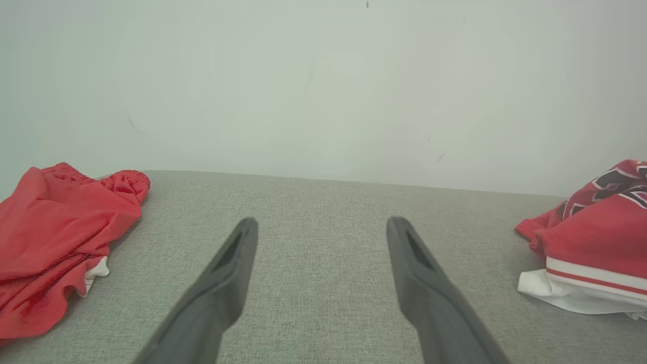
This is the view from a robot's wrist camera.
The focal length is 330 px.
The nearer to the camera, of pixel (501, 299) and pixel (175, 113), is pixel (501, 299).
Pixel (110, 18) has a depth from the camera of fifty-two centimetres.
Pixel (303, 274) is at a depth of twenty-six centimetres.
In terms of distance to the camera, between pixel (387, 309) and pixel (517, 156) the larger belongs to pixel (517, 156).
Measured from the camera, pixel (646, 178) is twenty-six centimetres away.
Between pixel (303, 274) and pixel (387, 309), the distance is seven centimetres.
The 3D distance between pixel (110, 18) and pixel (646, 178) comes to seventy-one centimetres.
